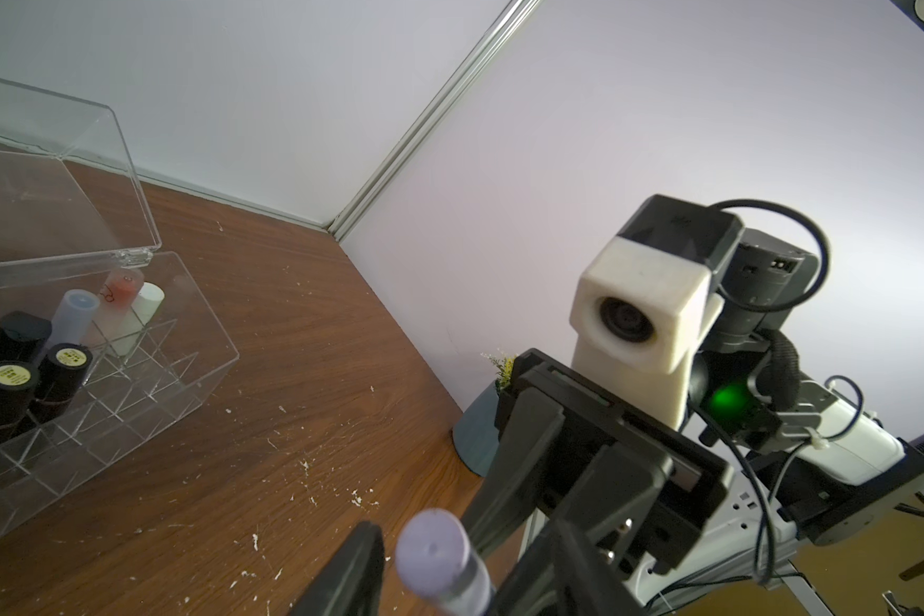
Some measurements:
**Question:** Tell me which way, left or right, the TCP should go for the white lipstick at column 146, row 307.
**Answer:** left

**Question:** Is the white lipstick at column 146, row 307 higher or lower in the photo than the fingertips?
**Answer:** higher

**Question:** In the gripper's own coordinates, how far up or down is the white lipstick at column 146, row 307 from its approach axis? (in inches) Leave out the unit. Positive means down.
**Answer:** 0.9

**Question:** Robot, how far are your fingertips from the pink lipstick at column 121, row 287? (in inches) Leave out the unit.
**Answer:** 11.7

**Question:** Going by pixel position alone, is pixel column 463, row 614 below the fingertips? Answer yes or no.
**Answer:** yes

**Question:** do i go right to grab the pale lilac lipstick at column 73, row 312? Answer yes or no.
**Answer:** no

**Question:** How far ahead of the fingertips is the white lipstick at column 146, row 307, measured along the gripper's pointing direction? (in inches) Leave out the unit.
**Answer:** 7.5

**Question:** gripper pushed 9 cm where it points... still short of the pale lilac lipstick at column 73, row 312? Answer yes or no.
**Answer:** yes

